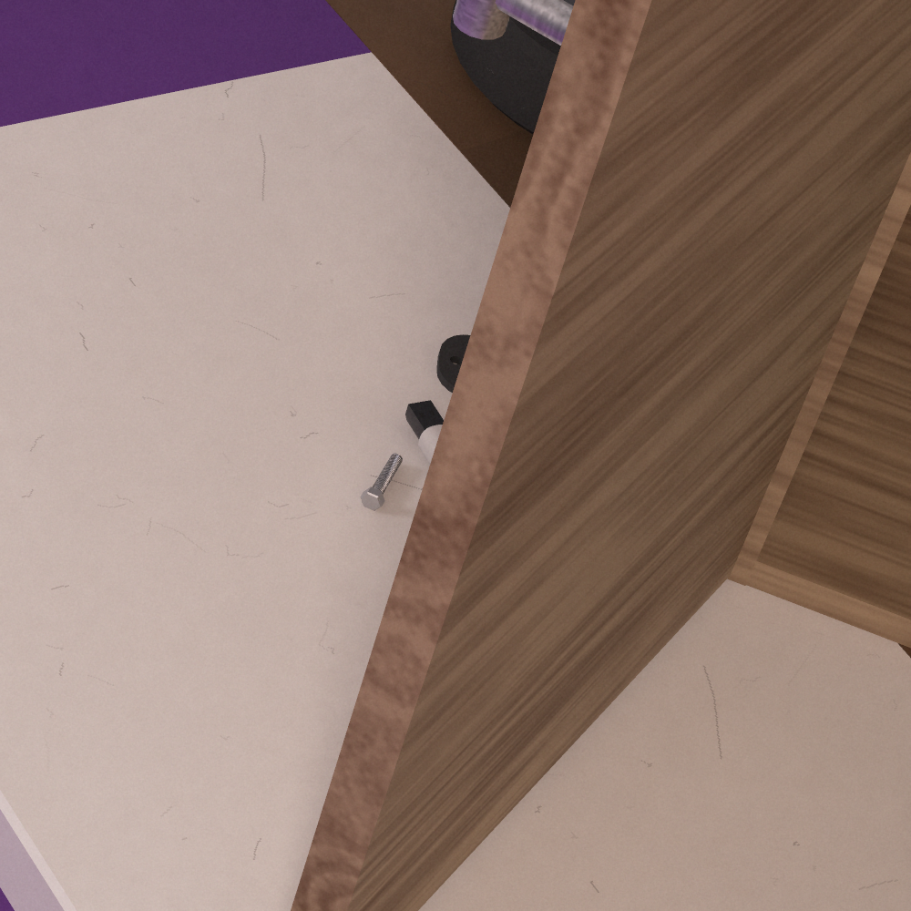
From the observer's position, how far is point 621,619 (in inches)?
30.58

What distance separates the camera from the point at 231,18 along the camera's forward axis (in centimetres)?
217.4

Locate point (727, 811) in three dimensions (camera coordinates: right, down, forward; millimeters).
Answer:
(77, 101, 813)

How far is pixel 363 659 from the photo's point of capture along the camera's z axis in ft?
2.699

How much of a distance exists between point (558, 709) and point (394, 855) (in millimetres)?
88

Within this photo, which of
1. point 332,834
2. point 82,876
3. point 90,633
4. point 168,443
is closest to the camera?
point 332,834

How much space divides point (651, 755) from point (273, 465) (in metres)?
0.148

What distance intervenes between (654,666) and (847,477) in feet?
0.352

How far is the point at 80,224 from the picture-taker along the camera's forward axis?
932 mm

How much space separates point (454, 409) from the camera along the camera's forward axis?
0.588 m

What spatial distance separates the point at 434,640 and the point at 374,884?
0.323 feet

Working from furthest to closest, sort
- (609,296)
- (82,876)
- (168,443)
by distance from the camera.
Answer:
(168,443)
(82,876)
(609,296)

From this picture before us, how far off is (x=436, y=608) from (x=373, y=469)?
0.864 feet

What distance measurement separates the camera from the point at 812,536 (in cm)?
88.8

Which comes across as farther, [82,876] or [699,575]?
[699,575]

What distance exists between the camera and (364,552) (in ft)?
2.802

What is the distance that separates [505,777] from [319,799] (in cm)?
5.5

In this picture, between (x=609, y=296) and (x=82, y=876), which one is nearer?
(x=609, y=296)

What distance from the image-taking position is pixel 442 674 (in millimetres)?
644

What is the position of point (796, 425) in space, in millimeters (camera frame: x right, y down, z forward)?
(99, -9, 837)

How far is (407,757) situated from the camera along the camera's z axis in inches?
25.92

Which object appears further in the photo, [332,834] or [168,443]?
[168,443]

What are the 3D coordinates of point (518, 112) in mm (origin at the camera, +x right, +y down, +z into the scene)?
(22, -122, 1018)
